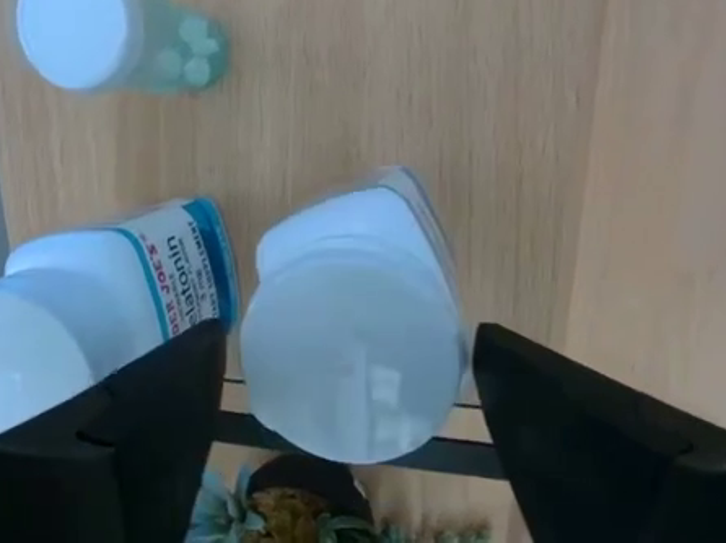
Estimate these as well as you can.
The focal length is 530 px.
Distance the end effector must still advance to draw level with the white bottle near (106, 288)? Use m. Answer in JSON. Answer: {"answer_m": 0.011}
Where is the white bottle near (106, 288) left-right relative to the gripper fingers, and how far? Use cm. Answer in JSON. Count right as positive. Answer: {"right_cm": -5.4}
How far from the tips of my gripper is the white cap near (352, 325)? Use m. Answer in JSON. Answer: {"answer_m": 0.022}
